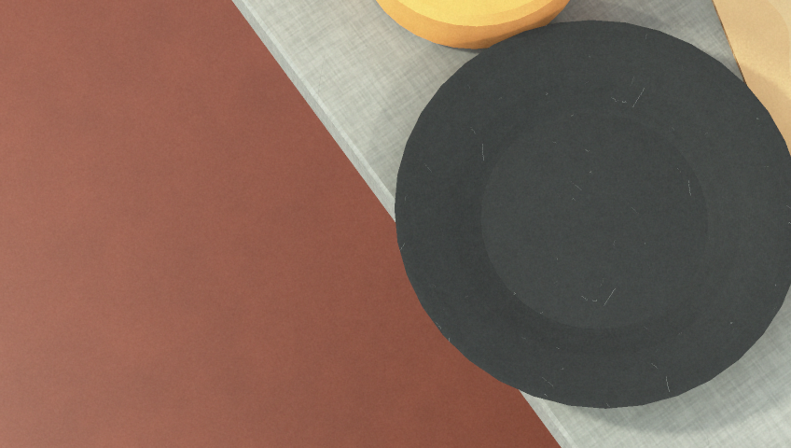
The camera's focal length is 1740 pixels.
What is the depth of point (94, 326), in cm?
166.1
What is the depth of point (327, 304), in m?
1.67
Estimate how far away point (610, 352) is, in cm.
79.6
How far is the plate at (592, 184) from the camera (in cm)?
84.5
